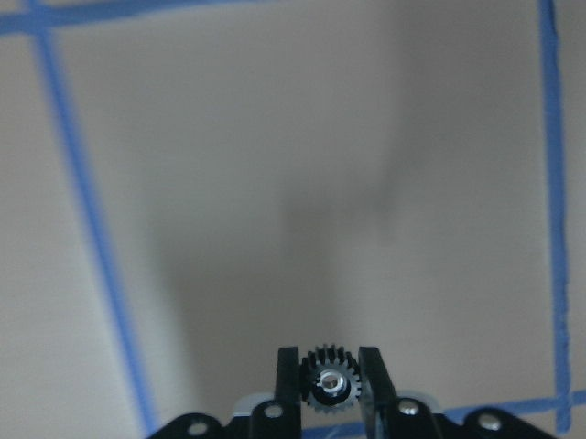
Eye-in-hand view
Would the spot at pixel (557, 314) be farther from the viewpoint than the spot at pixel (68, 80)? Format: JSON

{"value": true}

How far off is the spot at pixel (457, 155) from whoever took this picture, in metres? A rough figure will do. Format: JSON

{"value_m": 0.23}

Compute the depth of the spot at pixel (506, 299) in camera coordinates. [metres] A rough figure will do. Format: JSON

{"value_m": 0.25}

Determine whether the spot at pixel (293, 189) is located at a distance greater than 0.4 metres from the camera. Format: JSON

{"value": false}

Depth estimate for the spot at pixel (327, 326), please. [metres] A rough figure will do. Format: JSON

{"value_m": 0.25}

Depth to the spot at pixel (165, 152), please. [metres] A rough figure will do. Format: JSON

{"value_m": 0.23}

